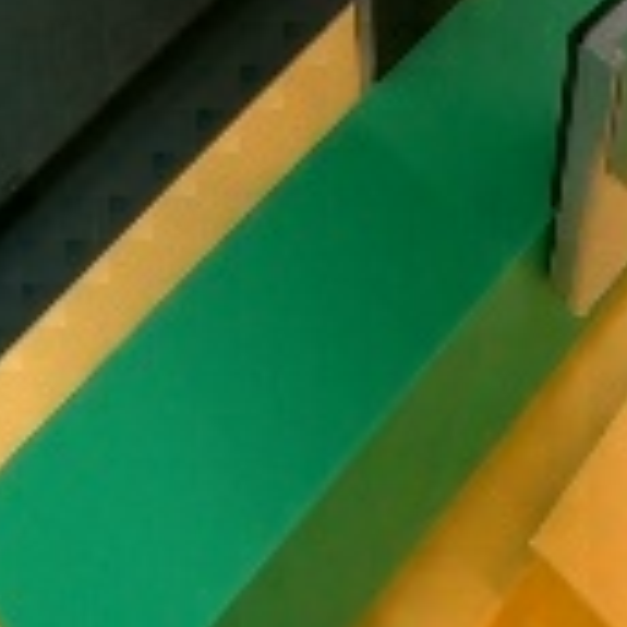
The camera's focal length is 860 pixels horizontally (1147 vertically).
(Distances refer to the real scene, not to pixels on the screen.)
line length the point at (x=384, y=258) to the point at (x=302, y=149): 7.0 centimeters
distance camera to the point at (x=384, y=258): 12.7 centimeters
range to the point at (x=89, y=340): 18.1 centimeters
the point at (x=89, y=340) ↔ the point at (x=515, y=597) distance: 9.3 centimeters
